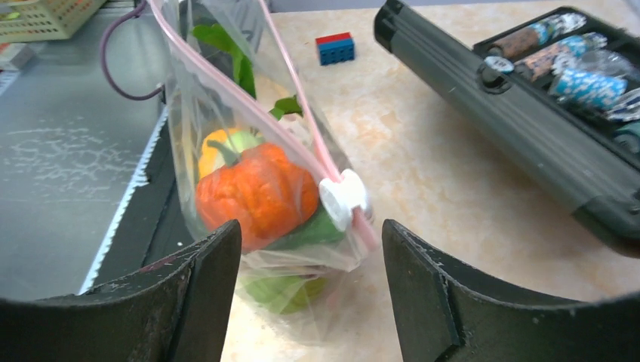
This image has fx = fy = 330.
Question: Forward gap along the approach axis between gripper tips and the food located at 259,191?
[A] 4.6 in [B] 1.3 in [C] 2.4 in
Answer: [B]

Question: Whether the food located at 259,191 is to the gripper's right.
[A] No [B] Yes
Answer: [A]

